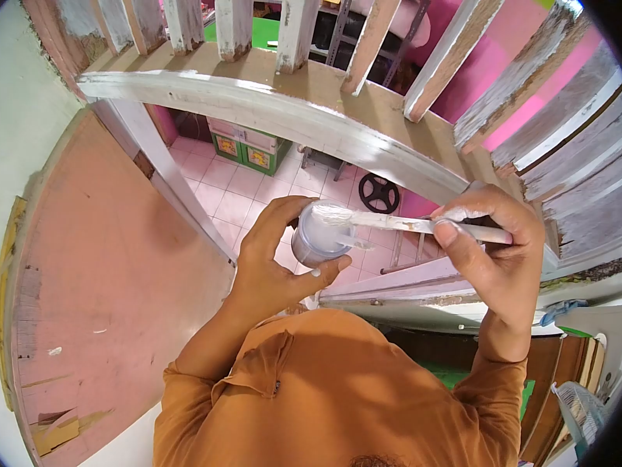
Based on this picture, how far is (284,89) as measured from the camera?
192mm

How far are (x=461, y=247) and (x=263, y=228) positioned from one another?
0.170 meters

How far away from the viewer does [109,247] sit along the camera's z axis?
0.360 m

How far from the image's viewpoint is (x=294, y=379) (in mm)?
236

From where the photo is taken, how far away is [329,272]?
223 millimetres

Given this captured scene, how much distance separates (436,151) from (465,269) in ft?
0.434

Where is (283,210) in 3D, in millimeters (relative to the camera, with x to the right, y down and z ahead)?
(-26, -22, 226)

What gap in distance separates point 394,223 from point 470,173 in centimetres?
12.7

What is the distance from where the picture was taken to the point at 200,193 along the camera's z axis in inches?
84.58

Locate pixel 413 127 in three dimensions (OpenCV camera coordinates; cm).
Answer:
(10.6, -10.6, 20.9)

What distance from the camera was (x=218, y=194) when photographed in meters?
2.242

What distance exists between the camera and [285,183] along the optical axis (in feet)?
7.980

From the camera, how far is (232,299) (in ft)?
0.813

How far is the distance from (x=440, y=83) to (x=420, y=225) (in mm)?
126

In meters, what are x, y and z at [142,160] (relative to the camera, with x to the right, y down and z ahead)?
(-0.404, -0.177, 0.452)

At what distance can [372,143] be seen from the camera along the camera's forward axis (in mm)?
201
